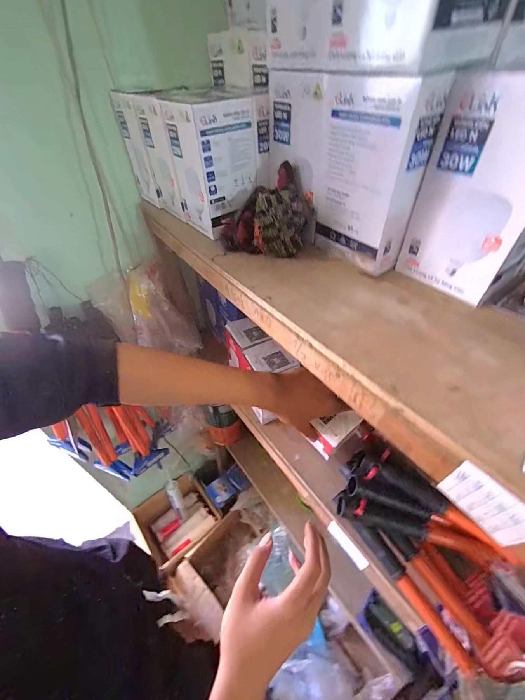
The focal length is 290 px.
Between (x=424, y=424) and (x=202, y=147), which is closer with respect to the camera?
(x=424, y=424)

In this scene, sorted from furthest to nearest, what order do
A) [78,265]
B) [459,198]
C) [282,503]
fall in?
[282,503] → [78,265] → [459,198]

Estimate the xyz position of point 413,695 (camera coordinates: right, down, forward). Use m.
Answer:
(0.288, 0.658, 0.546)

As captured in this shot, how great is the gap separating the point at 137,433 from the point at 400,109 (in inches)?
33.10

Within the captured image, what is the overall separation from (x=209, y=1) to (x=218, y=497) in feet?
4.47

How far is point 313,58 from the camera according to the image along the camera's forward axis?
289 mm

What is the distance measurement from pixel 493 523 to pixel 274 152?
18.01 inches

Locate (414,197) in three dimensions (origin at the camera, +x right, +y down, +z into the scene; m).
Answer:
(0.161, -0.161, 0.304)

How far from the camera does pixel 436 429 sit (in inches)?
7.91

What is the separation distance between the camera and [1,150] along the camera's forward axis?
1.084 feet

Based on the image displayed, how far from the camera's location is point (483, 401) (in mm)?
214

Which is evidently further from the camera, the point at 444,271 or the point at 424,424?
the point at 444,271

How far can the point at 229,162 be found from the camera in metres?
0.37

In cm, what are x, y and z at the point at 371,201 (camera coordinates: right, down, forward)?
(11.7, -15.9, 30.7)

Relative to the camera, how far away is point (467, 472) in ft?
0.62

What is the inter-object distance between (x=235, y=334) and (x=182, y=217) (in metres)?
0.23

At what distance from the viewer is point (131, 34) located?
0.53 meters

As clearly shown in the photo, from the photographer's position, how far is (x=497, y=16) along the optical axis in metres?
0.24

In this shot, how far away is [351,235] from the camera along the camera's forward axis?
0.34 m

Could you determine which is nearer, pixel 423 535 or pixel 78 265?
pixel 423 535

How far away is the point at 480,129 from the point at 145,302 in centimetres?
53.2

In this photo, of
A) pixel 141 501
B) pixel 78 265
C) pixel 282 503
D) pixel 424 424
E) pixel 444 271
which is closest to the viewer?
pixel 424 424

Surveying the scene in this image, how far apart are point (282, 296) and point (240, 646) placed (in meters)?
0.34
